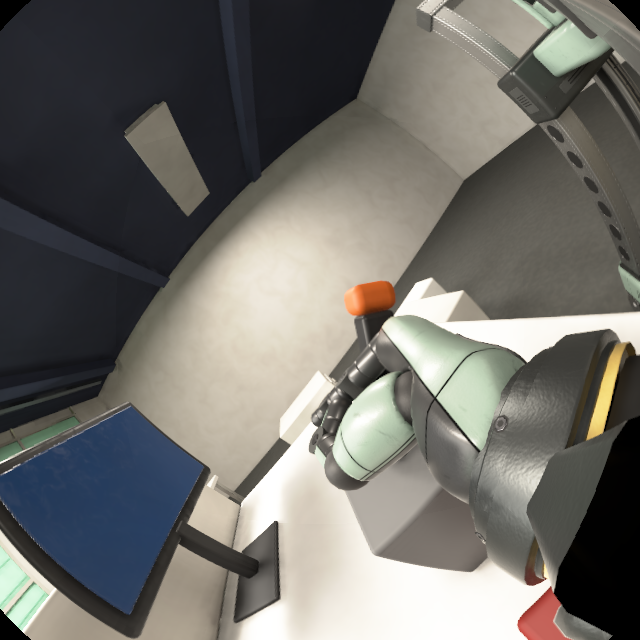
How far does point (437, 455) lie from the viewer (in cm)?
5.9

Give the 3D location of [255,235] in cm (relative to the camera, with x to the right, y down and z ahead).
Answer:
(-108.1, -141.6, 411.1)

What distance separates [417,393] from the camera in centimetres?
7.3

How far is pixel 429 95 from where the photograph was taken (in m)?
3.407

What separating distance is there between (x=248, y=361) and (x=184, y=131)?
3.368 metres

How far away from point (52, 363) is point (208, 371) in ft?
8.204

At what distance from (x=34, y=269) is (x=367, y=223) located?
477.9 cm

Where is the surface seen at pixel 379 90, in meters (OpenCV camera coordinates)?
(1.286, -4.961, 3.966)

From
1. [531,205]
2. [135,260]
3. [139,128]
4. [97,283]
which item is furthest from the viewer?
[135,260]

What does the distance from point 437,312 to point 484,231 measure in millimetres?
2180

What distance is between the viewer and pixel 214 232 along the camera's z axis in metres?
4.012

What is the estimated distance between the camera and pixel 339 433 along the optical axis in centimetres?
9.7

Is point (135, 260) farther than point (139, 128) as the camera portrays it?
Yes

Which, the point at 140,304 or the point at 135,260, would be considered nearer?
the point at 135,260

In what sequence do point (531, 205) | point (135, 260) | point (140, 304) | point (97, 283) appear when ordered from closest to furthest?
point (531, 205), point (97, 283), point (135, 260), point (140, 304)

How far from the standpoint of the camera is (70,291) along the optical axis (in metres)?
1.869

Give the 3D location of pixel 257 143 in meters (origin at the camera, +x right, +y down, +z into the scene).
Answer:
(-0.879, -2.482, 2.999)

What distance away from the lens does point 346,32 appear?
212.0cm

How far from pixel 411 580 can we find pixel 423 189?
5713 mm

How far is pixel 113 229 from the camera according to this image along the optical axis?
2030mm

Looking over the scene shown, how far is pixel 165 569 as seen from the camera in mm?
250

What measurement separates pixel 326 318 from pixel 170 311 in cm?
264.4
